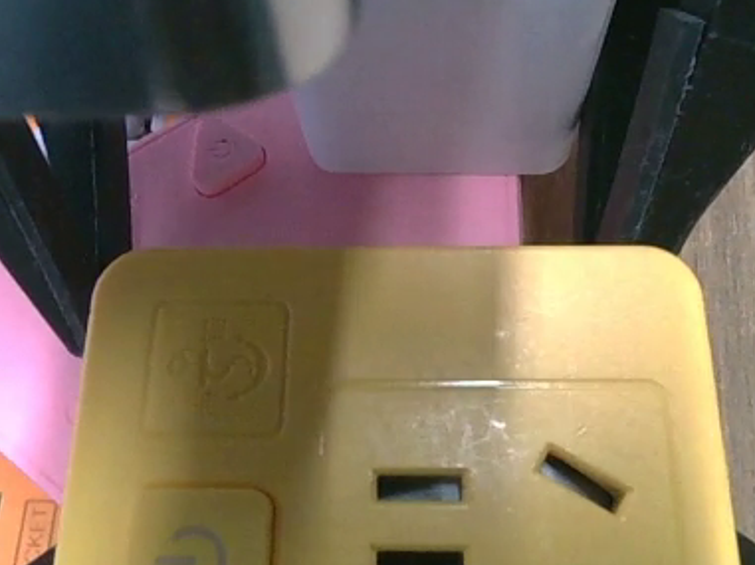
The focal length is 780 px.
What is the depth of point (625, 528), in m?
0.063
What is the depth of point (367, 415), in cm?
6.7
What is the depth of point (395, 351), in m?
0.069
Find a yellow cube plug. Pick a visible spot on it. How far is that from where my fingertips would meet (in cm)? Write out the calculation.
Where the fingertips would meet: at (399, 556), depth ≈ 9.5 cm
Yellow cube plug: at (397, 488), depth ≈ 6.6 cm
Forward = object depth − fingertip depth = 6.6 − 9.5 = -2.9 cm
Right of the fingertips ≈ 0.0 cm
Down from the fingertips ≈ -1.6 cm
Straight-line distance = √(forward² + right² + down²) = √((-2.9)² + 0.0² + (-1.6)²) = 3.3 cm
